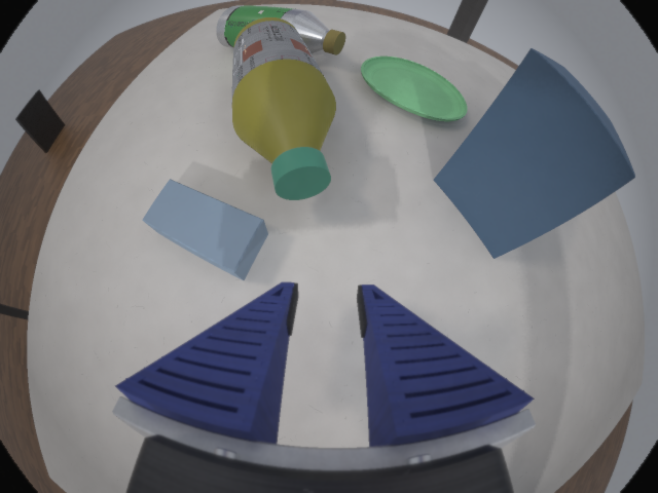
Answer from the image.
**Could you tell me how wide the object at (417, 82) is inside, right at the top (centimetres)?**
13

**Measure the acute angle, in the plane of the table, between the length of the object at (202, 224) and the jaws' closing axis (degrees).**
21

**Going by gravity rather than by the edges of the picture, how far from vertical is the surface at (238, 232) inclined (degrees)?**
90

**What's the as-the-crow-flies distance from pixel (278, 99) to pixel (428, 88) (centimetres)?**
22

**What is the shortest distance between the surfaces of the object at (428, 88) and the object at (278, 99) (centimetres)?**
6

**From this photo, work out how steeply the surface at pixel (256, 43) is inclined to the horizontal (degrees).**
22

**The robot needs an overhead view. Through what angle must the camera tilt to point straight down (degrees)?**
21

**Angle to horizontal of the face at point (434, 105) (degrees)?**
0

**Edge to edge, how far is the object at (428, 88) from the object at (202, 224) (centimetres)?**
17

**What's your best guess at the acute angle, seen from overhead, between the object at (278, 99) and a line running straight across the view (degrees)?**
75

